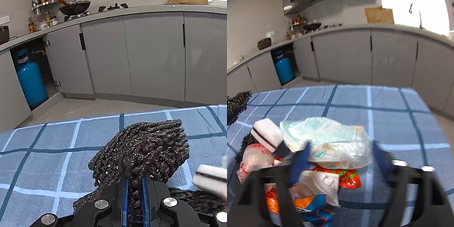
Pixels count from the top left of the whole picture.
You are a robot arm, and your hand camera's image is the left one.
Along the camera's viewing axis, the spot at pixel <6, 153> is 36.4 cm out.
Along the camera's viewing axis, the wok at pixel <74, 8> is 139.5 cm out.
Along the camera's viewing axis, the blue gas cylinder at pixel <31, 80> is 154.5 cm out.
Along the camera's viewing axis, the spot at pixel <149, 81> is 127.1 cm out.
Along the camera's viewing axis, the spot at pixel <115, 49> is 126.1 cm out.
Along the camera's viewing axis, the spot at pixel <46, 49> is 158.7 cm out.
